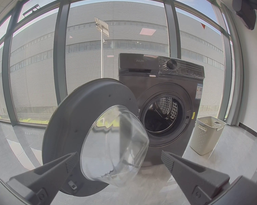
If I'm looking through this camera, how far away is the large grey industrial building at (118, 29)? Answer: About 36.2 in from the camera.
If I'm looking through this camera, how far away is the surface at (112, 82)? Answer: About 9.7 in from the camera.
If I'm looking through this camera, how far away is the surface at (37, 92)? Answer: About 36.7 in from the camera.
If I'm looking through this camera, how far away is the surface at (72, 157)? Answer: About 2.9 in from the camera.
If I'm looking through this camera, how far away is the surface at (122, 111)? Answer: About 11.3 in from the camera.
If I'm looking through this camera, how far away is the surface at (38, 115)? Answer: About 40.0 in from the camera.
